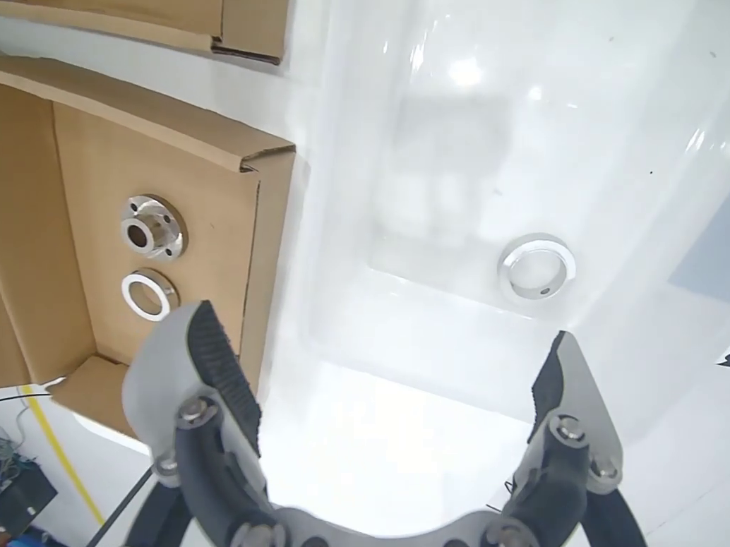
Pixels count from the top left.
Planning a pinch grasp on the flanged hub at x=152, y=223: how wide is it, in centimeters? 4.8 centimeters
